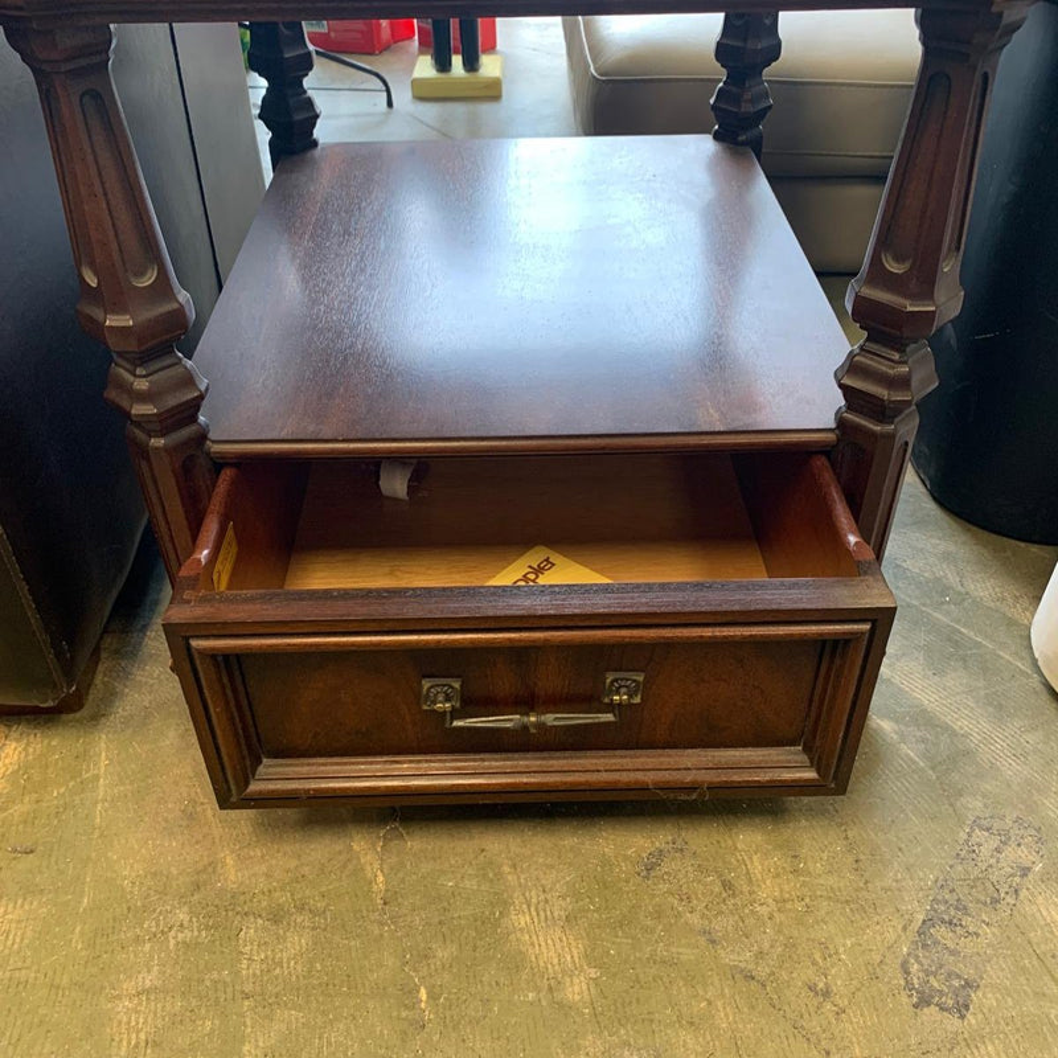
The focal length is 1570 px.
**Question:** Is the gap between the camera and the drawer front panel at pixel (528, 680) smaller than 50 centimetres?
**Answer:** No.

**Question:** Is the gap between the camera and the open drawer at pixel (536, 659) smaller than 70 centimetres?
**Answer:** No.

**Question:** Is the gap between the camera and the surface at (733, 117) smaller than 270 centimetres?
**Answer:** Yes.

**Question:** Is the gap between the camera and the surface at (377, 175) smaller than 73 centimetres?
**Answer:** No.

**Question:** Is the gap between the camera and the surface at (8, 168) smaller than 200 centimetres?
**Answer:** Yes.

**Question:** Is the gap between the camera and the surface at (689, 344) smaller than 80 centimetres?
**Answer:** No.

